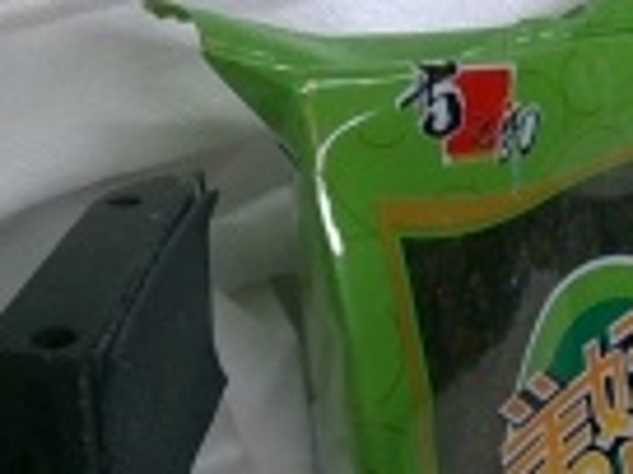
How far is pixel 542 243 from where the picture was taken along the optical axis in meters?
0.135

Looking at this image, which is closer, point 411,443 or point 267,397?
point 411,443

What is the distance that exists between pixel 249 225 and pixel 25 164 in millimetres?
36

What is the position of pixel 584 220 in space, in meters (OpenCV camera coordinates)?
(0.038, -0.002, 0.139)

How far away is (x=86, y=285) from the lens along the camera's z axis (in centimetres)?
8.7

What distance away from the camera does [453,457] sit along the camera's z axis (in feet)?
0.413

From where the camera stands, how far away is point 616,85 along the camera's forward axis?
13.9 centimetres

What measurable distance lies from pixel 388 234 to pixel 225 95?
3.9 centimetres

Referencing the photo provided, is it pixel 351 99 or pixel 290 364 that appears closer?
pixel 351 99

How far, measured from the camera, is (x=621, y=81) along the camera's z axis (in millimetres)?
139

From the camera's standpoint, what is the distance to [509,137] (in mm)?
130

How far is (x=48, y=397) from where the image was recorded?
76mm

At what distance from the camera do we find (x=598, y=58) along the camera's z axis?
137 mm

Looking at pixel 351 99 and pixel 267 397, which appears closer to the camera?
pixel 351 99

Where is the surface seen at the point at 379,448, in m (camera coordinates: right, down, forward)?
(0.008, 0.026, 0.121)

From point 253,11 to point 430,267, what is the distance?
0.048m

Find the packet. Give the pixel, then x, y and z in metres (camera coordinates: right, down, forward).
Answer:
(588, 462), at (0.038, 0.031, 0.136)

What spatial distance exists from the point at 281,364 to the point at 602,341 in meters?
0.050
